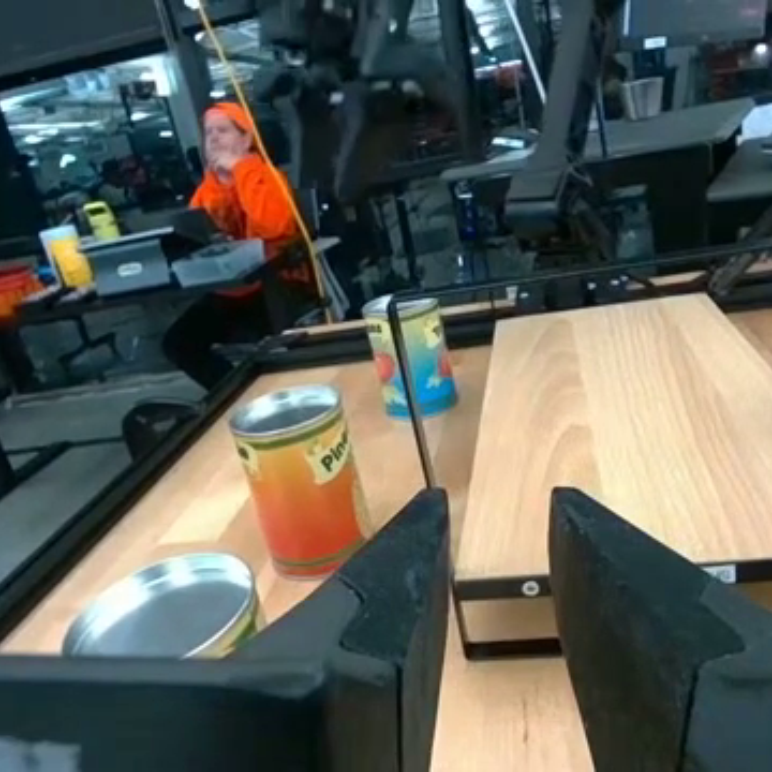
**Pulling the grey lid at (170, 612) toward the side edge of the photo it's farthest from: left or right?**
Right.

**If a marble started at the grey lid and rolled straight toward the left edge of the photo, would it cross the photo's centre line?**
No.

